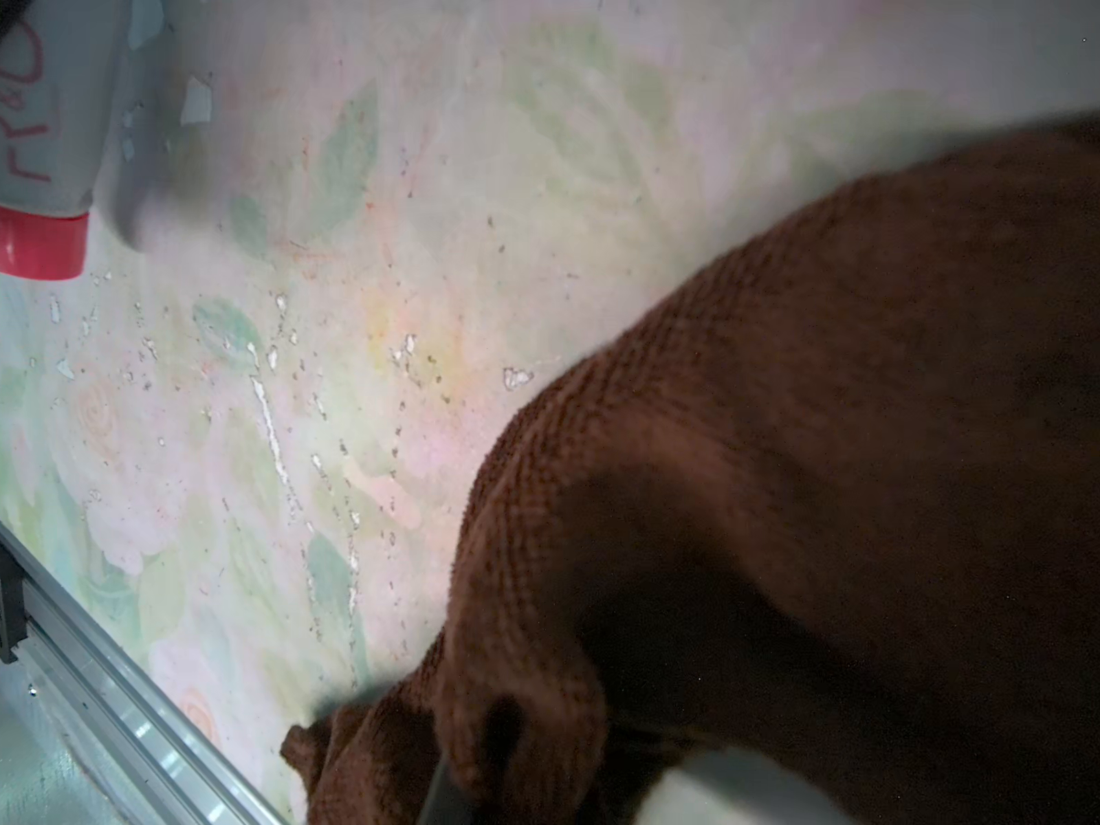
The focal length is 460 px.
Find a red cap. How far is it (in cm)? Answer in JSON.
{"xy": [26, 238], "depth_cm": 13.7}
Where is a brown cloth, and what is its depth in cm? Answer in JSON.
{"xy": [826, 465], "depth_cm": 7.5}
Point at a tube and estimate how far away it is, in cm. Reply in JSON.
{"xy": [34, 142], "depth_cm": 12.5}
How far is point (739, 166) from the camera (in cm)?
7.8
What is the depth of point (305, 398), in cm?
13.6
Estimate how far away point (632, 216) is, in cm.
8.7
